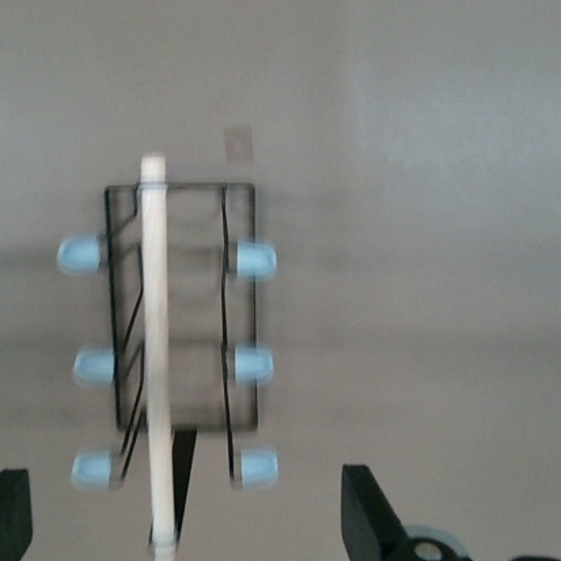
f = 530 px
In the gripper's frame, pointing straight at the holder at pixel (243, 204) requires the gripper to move up.
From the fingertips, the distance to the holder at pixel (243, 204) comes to 32.7 centimetres.
